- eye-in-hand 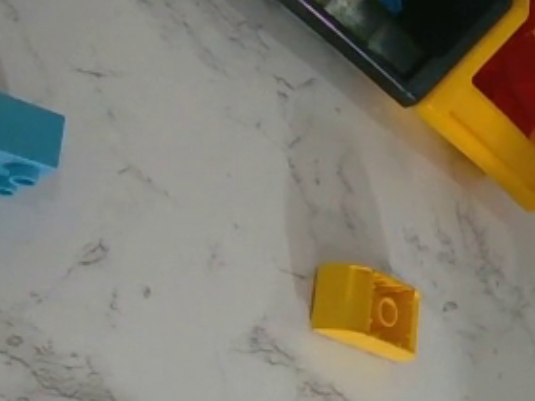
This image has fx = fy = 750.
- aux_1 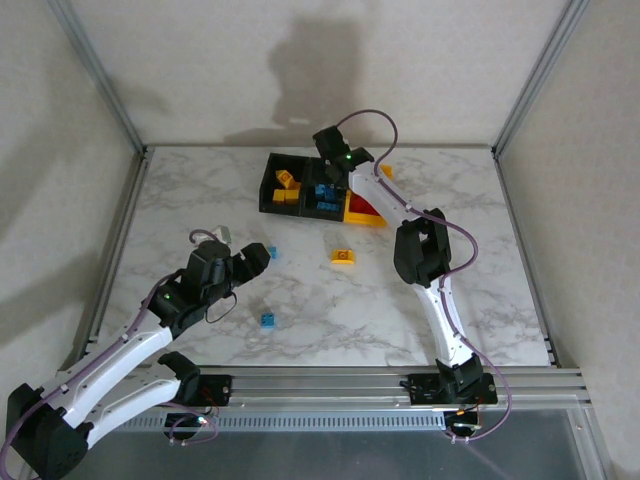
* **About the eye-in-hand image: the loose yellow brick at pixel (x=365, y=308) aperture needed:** 0.036 metres
